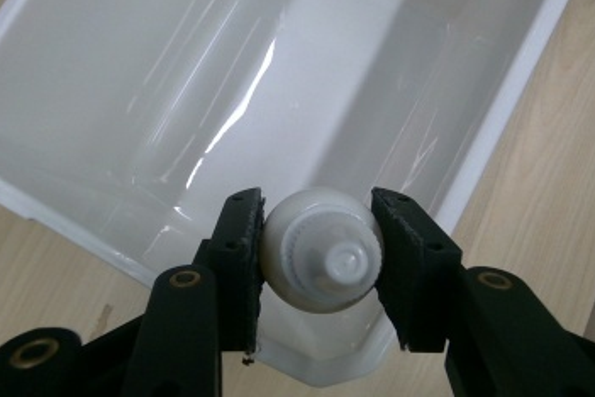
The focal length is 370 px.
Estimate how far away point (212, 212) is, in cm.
25.2
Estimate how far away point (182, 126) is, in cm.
26.0
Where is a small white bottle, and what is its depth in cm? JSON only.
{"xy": [321, 243], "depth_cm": 8.2}
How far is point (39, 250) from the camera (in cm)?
25.5
